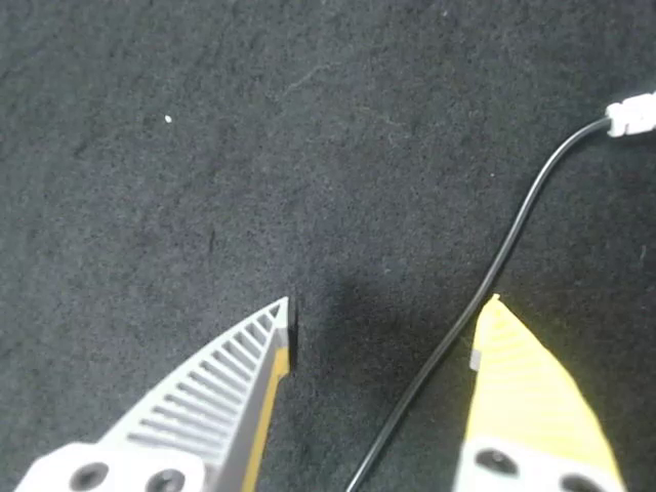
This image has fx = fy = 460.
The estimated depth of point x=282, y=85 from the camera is 14.3 cm.
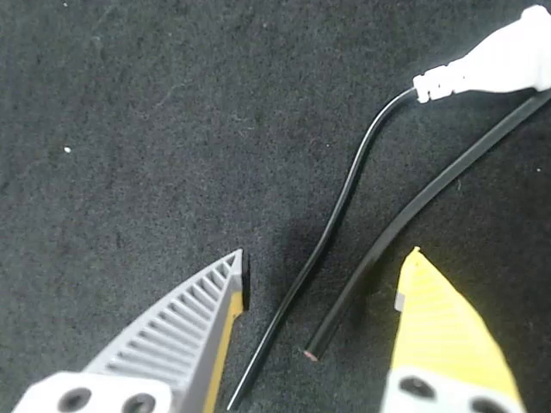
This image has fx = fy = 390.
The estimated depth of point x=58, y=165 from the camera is 15.4 cm.
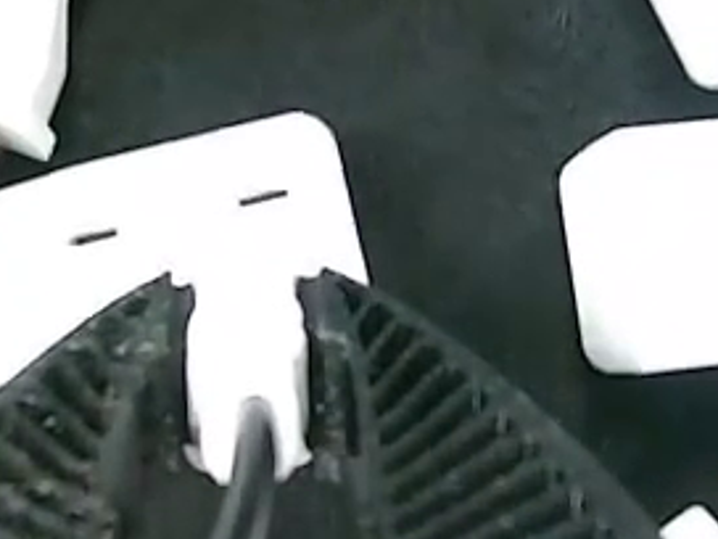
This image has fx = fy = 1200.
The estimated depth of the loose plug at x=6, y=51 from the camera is 15.3 cm.
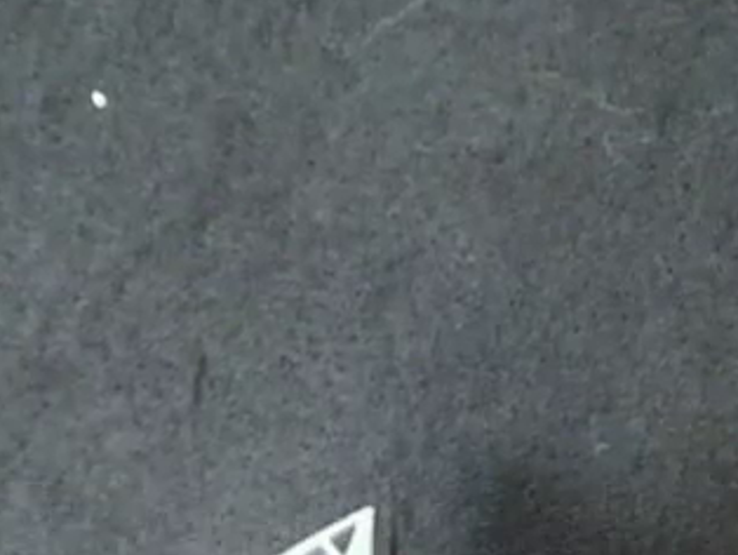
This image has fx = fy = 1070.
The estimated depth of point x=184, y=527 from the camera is 14.6 cm.
